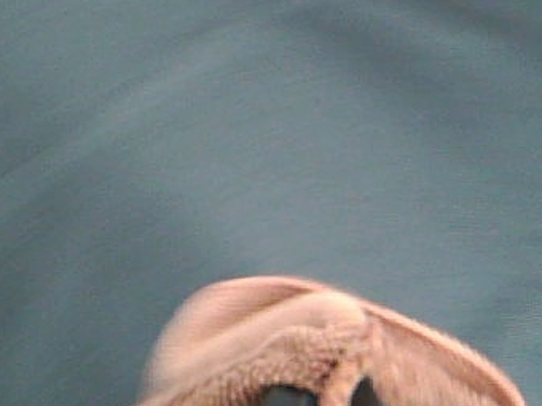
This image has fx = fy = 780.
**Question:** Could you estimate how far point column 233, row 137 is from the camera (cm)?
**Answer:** 58.1

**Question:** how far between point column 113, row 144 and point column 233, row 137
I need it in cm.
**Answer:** 8.6

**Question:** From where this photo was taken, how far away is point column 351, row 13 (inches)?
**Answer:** 24.6

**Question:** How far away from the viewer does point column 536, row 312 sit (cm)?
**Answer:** 51.2

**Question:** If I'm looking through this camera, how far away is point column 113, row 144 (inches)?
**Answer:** 22.9

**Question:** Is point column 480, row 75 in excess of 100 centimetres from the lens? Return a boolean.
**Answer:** False

